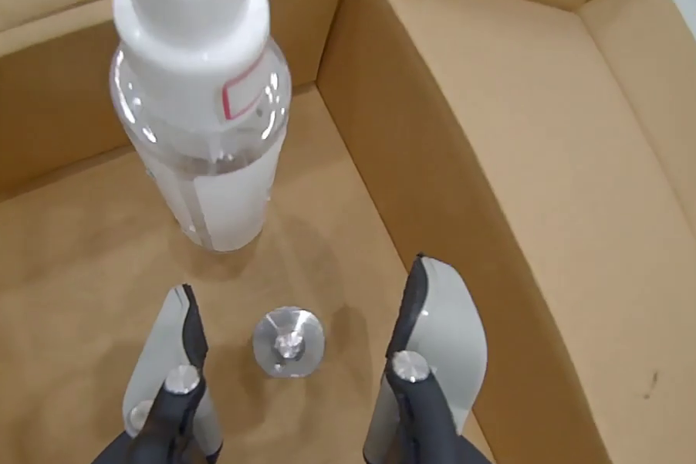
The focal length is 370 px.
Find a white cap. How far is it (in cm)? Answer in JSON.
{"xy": [190, 6], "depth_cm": 5.4}
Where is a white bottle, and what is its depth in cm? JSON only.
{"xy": [201, 86], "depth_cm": 6.6}
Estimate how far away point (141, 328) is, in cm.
16.4
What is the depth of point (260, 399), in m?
0.169
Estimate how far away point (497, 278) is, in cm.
13.8
